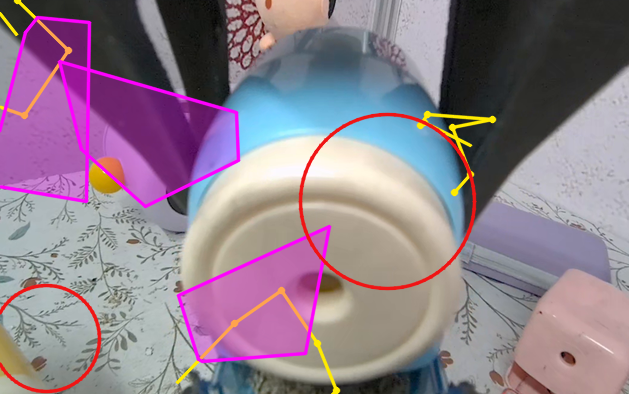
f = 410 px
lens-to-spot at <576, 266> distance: 0.346 metres.
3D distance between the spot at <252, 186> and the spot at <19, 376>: 0.166 metres.
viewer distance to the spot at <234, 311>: 0.072 metres.
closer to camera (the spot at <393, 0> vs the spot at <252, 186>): The spot at <252, 186>.
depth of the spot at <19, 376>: 0.168 metres.
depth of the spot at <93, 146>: 0.539 metres.
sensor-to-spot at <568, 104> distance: 0.062 metres.
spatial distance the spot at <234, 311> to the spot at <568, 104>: 0.063 metres.
